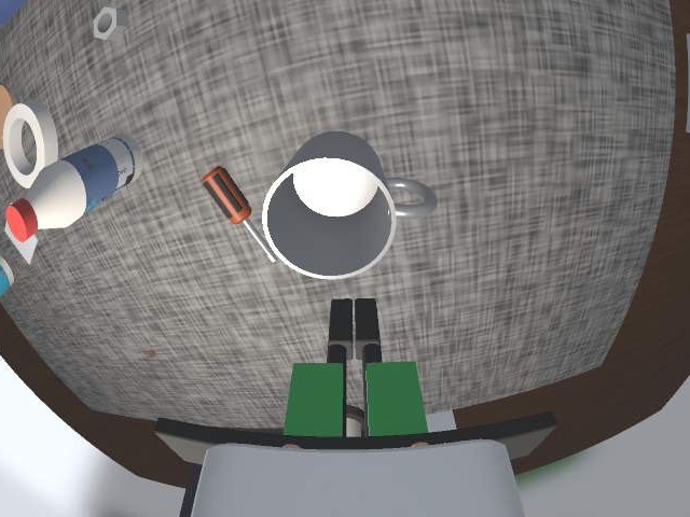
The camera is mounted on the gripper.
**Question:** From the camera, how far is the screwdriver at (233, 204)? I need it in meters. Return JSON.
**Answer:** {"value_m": 0.267}

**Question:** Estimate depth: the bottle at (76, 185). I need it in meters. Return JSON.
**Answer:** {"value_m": 0.176}

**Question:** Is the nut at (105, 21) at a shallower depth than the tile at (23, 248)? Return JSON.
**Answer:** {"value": true}

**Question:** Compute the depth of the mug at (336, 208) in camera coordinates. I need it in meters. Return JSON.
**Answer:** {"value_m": 0.290}

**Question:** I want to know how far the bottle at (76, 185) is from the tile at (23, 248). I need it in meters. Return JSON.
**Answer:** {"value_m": 0.367}

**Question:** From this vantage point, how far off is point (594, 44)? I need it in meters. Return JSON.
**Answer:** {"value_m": 0.183}

